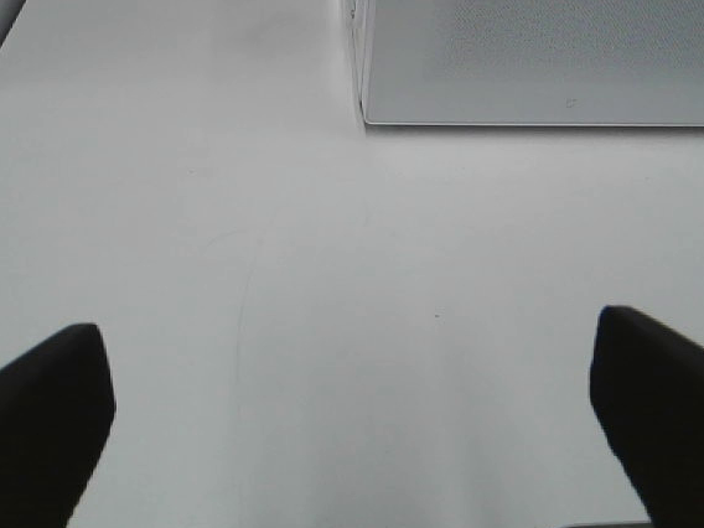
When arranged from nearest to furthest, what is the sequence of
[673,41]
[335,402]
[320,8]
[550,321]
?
[335,402], [550,321], [673,41], [320,8]

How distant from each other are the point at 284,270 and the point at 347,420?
4.87 inches

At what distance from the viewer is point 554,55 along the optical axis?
1.607ft

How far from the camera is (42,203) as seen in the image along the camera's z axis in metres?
0.484

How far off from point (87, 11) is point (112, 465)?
51.8 cm

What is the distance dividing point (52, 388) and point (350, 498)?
0.281 m

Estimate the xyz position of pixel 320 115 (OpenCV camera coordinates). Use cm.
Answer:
(-3.0, -13.9, 56.6)

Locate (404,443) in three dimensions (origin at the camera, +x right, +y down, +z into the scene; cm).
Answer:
(3.2, 10.7, 37.5)

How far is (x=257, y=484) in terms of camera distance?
35.8 centimetres

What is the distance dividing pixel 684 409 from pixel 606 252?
405 millimetres

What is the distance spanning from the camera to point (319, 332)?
0.421 m

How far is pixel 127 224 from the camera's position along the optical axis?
18.67 inches

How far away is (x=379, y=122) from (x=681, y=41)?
248 millimetres

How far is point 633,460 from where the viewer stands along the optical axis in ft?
0.367

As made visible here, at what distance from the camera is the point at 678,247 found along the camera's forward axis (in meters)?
0.479

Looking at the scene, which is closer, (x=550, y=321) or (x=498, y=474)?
(x=498, y=474)

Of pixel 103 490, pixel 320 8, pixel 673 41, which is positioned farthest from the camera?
pixel 320 8

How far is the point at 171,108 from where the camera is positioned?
56.4 cm

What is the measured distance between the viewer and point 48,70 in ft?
1.951

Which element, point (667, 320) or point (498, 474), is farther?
point (667, 320)

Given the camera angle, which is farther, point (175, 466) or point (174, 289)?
point (174, 289)

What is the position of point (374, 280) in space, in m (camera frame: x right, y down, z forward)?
(0.017, 0.012, 0.450)

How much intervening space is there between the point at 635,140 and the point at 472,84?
0.168 metres
